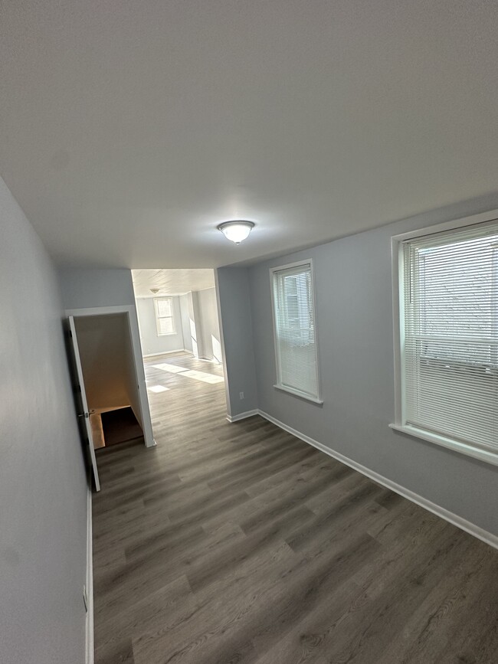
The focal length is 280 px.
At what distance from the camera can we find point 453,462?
7.41 feet

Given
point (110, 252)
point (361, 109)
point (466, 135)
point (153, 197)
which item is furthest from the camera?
point (110, 252)

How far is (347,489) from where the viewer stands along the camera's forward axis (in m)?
2.82

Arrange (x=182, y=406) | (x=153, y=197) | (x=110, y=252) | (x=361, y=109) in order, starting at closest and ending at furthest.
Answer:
(x=361, y=109), (x=153, y=197), (x=110, y=252), (x=182, y=406)

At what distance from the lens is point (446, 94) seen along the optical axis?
89 cm

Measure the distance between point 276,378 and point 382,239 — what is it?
246cm

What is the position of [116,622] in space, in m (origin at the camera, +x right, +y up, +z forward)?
(-0.83, -1.82, 1.75)

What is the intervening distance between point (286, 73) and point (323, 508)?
303cm

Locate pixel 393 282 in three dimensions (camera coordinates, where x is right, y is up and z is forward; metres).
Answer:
(1.28, 0.44, 2.47)

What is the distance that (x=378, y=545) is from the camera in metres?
2.16

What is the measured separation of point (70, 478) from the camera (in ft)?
6.15

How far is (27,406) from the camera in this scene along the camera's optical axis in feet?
3.63

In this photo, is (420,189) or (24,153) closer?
(24,153)

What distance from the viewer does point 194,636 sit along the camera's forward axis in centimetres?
165

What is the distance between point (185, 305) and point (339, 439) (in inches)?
387

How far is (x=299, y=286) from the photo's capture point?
360cm

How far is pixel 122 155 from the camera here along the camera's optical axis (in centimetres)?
108

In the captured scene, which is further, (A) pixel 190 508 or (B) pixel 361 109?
(A) pixel 190 508

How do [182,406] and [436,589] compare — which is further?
[182,406]

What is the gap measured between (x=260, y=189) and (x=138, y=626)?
8.85ft

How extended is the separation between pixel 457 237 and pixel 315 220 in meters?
1.05

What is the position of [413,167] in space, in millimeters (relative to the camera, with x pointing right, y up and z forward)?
(816, 818, 1391)

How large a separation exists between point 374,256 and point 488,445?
1.75 m
